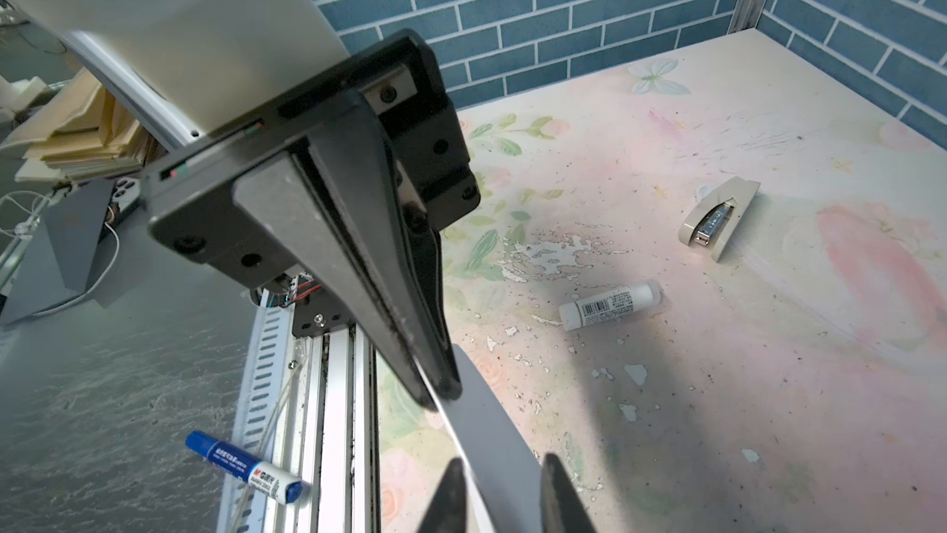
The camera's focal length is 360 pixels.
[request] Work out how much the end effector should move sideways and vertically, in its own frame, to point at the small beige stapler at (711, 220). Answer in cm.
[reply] The gripper should go 23.7 cm to the right and 4.7 cm down.
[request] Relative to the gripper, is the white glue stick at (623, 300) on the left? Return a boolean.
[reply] false
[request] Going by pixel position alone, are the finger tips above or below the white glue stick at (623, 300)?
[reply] The finger tips appear below the white glue stick at (623, 300) in the frame.
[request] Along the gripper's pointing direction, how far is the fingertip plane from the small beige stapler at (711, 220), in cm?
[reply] Approx. 31.1 cm.
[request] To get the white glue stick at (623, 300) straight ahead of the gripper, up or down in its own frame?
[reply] In gripper coordinates, the vertical direction toward the white glue stick at (623, 300) is down.
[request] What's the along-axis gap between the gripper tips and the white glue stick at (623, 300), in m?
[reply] 0.242 m ahead.
